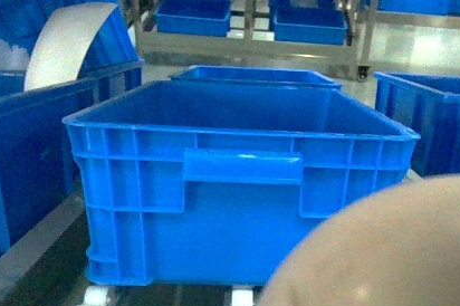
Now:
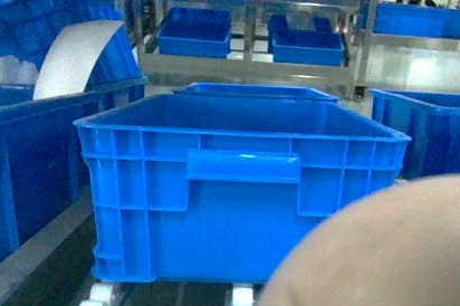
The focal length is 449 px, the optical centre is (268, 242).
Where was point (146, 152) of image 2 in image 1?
[140, 151]
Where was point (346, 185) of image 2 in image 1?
[351, 186]
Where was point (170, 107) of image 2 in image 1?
[166, 98]
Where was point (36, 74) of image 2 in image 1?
[27, 60]
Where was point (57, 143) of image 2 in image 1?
[49, 135]
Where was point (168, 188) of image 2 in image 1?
[163, 188]
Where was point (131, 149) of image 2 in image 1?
[123, 148]
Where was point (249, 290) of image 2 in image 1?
[249, 293]
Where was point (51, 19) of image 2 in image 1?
[42, 1]
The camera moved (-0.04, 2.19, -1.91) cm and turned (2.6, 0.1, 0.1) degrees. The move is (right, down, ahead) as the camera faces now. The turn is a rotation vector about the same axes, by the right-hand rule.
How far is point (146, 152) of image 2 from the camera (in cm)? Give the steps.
Same point in image 1: (140, 151)
Lens distortion: small
Without the rotation = (140, 151) rotated by (-2.6, -0.1, -0.1) degrees = (140, 172)
Shift in y = 172 - 152 = 20 px
Pixels from centre = 172 - 242 = -70 px
Depth = (focal length · move down - pixels from centre · move ahead) / shift = (449 · 2.19 - (-70) · (-1.91)) / 20 = (983.31 - 133.7) / 20 = 849.61 / 20 = 42.5 cm
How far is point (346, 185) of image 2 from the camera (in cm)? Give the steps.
Same point in image 1: (351, 186)
Lens distortion: small
Without the rotation = (351, 186) rotated by (-2.6, -0.1, -0.1) degrees = (350, 206)
Shift in y = 206 - 185 = 21 px
Pixels from centre = 206 - 242 = -36 px
Depth = (focal length · move down - pixels from centre · move ahead) / shift = (449 · 2.19 - (-36) · (-1.91)) / 21 = (983.31 - 68.76) / 21 = 914.55 / 21 = 43.5 cm
